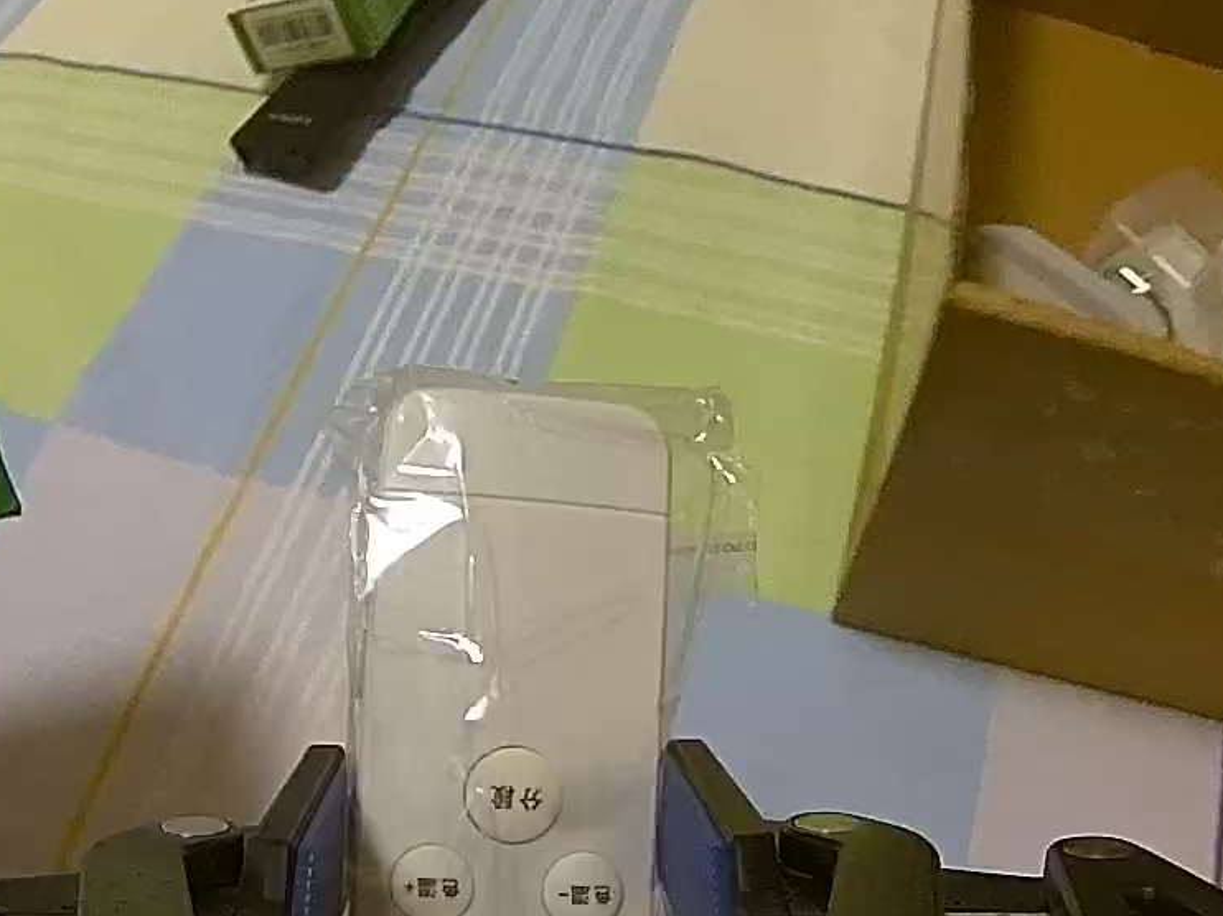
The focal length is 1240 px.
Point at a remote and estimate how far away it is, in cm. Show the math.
Pixel: (513, 529)
Opposite edges: (357, 746), (658, 756)
Size in pixels = √((658 - 357)² + (756 - 746)²) = 301 px
True size ≈ 3.2 cm
Depth = focal length · true size / size in pixels = 1240 · 3.2 / 301 = 13.2 cm
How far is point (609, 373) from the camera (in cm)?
37.7
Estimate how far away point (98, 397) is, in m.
0.378
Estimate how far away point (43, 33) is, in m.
0.496
